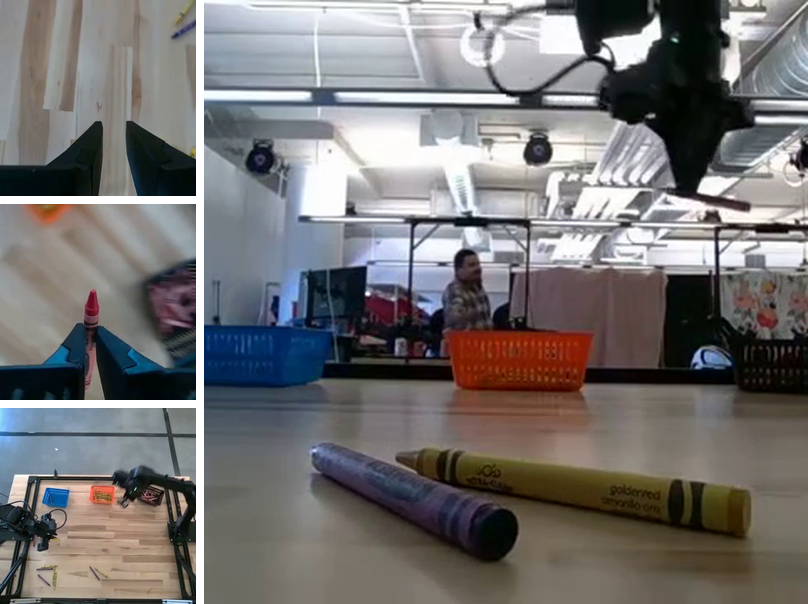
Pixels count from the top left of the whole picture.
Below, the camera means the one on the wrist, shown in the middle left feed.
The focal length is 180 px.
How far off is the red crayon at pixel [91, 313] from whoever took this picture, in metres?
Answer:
I'd say 0.096 metres.
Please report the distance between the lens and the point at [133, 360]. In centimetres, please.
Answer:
The depth is 6.7 centimetres.
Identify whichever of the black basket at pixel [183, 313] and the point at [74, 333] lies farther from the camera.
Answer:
My answer is the black basket at pixel [183, 313].
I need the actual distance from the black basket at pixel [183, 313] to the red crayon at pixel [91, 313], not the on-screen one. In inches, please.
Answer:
Around 10.3 inches.
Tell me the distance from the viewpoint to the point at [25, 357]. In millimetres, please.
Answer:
The depth is 298 millimetres.
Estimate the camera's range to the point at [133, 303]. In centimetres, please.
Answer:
It's roughly 31.7 centimetres from the lens.
